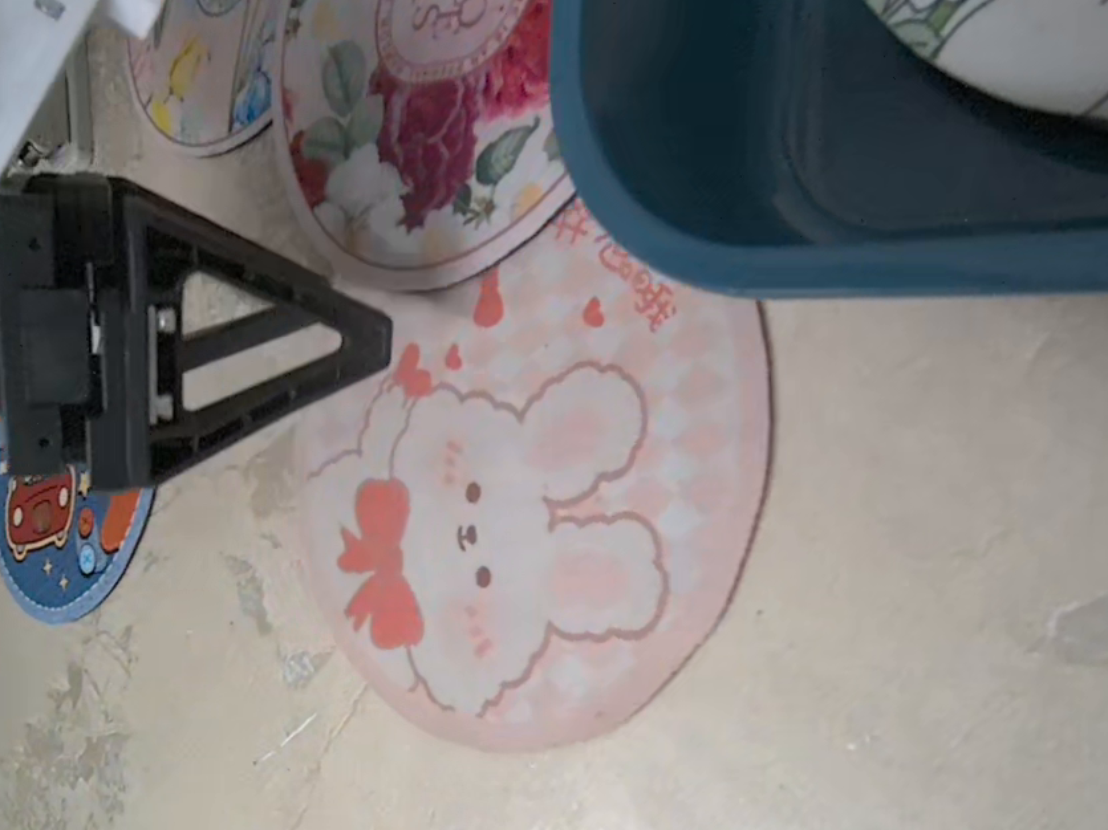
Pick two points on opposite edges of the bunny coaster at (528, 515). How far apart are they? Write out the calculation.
Actual size ≈ 13.3 cm
Edges: (431, 322), (686, 661)
Apparent size = √((686 - 431)² + (661 - 322)²) = 424 px
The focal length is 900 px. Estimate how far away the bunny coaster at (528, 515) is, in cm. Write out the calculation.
Distance from the camera = focal length · actual size / apparent size = 900 · 13.3 / 424 = 28.2 cm
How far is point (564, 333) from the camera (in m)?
0.27
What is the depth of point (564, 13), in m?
0.18
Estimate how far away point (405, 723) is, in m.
0.30
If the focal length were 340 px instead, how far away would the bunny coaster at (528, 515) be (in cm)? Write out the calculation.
Distance from the camera = focal length · actual size / apparent size = 340 · 13.3 / 424 = 10.7 cm
